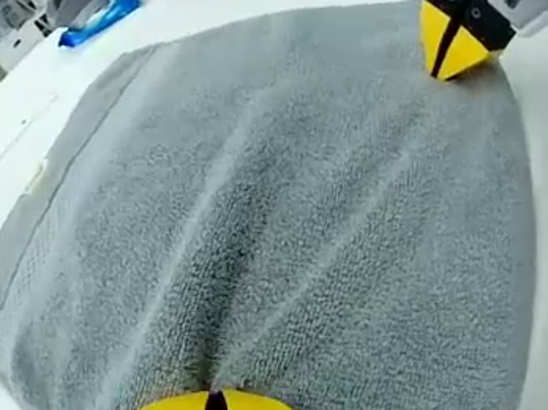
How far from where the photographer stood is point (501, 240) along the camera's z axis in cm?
11.4

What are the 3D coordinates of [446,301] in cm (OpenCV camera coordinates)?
(6.5, 3.3, 10.8)

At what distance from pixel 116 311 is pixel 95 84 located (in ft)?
0.932

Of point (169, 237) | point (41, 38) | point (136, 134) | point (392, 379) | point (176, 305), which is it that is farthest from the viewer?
point (41, 38)

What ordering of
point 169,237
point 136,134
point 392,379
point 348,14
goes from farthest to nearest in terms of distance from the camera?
point 348,14 > point 136,134 > point 169,237 > point 392,379

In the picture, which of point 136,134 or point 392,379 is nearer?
point 392,379

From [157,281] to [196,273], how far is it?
23 mm

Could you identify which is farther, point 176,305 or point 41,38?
point 41,38

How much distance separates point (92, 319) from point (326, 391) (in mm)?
115

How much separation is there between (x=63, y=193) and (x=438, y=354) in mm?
244

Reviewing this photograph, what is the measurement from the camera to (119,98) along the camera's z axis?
0.264 meters

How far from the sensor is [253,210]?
149 mm

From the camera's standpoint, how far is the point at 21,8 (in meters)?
2.130

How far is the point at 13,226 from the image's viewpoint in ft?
0.709

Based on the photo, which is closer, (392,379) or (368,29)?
(392,379)

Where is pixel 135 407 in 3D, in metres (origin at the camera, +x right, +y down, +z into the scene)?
(-0.053, 0.080, 0.106)

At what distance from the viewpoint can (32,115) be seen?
357mm

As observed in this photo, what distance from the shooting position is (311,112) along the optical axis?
7.00 inches

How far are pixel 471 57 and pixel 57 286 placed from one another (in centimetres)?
26.4

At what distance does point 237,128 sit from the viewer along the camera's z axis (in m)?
0.183

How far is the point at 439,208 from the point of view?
0.424 feet

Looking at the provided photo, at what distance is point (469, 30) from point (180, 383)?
21.4 cm

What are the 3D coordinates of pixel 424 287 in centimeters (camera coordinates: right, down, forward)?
(5.7, 2.9, 11.3)
